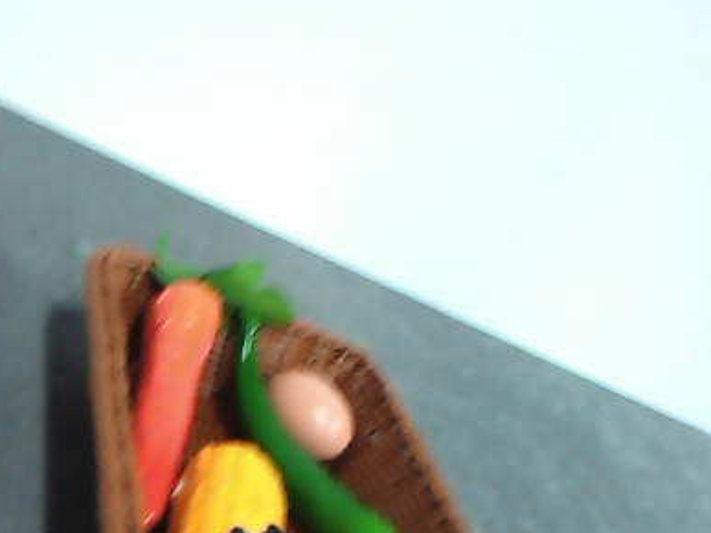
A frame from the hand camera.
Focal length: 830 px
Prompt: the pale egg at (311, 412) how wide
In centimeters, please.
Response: 5.7 centimeters.

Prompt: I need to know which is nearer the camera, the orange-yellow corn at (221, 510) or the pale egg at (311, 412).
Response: The orange-yellow corn.

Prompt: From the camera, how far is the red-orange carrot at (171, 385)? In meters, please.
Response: 0.399 meters.

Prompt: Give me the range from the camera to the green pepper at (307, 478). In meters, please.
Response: 0.423 meters.

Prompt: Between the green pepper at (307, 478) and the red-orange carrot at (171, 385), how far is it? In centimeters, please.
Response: 8.6 centimeters.

